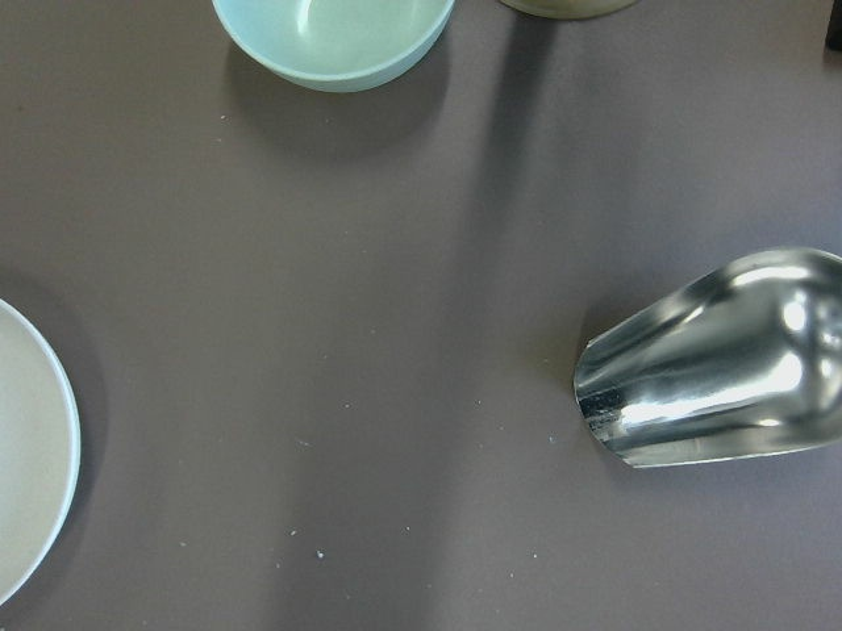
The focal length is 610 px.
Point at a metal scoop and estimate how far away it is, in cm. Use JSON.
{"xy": [718, 362], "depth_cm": 32.2}
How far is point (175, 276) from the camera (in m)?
0.364
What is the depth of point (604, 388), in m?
0.333
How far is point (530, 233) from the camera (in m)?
0.351
